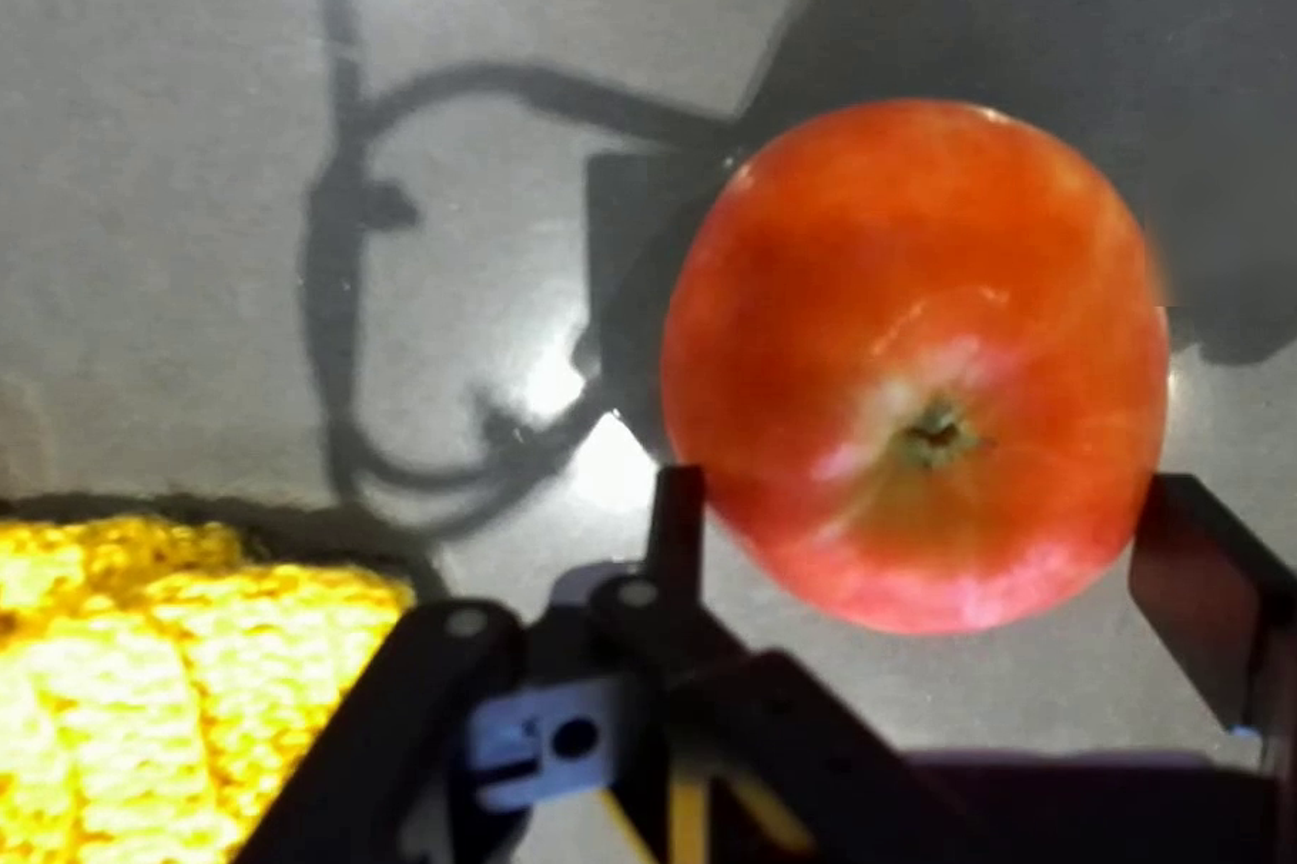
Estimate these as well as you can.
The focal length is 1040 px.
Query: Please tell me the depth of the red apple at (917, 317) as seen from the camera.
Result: 13.8 centimetres
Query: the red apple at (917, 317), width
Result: 7.4 centimetres
